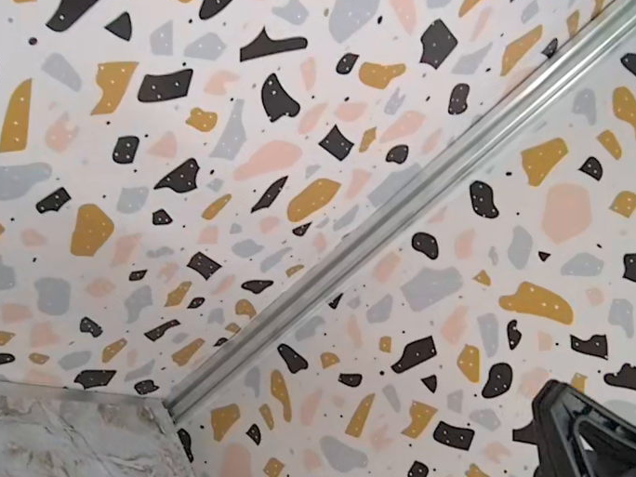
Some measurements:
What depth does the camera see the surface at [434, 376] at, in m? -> Approximately 0.76 metres.
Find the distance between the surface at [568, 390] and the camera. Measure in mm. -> Approximately 248 millimetres.
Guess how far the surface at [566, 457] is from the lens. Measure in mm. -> Approximately 238 millimetres.
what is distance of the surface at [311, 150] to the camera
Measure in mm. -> Approximately 635 millimetres.
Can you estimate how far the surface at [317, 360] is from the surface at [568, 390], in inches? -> Approximately 23 inches.
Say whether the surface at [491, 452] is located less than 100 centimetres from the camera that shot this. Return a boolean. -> True
